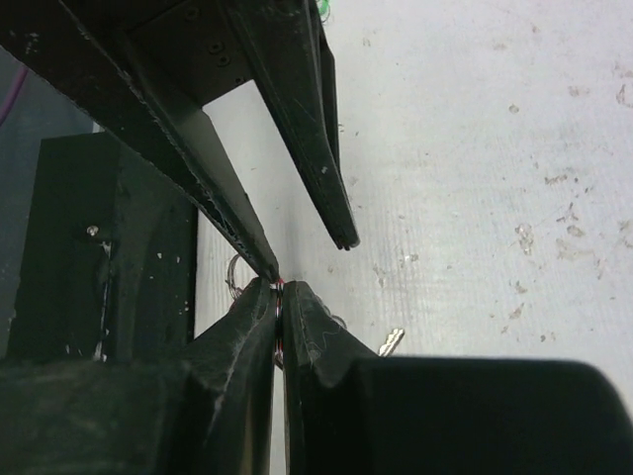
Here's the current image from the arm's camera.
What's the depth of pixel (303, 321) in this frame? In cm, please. Approximately 10.2 cm.
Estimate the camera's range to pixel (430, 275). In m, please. Approximately 0.289 m.
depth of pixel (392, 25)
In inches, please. Approximately 14.2 in.
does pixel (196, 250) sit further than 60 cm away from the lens No.
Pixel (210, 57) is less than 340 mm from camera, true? Yes.
